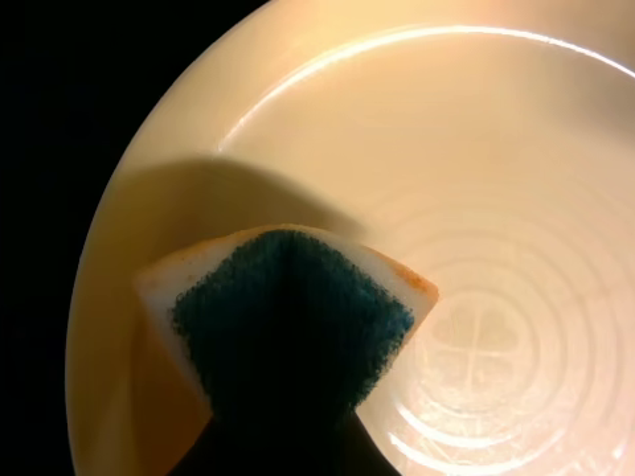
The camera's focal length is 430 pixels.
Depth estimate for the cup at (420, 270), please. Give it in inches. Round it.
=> I can't find the cup in this picture.
At which pixel can you see the sponge, and how far away, in inches?
=> (290, 311), 3 inches
I'd like the distance from the camera to the surface at (486, 48). Give it in inches. Round it.
=> 4 inches
The surface at (254, 195) to the surface at (543, 389), how far, in inches? Round it.
=> 3 inches
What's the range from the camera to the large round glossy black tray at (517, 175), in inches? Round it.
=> I don't see the large round glossy black tray anywhere in the frame.
